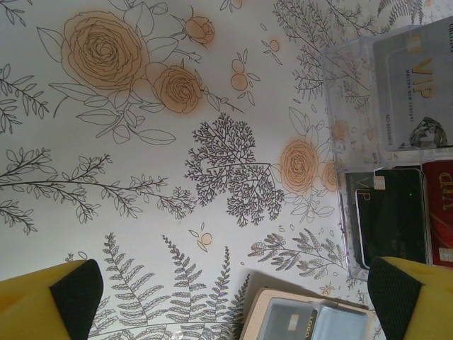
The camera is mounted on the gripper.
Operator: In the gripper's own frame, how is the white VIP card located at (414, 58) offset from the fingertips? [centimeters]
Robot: right: 13.7 centimeters, then up: 5.8 centimeters, then forward: 15.2 centimeters
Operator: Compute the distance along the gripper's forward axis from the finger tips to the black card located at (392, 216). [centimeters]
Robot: 11.5 centimeters
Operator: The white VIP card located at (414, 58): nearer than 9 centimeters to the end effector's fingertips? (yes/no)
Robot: no
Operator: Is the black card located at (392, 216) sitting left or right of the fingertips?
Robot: right
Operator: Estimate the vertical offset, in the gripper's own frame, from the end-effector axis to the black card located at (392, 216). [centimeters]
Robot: down: 5.9 centimeters
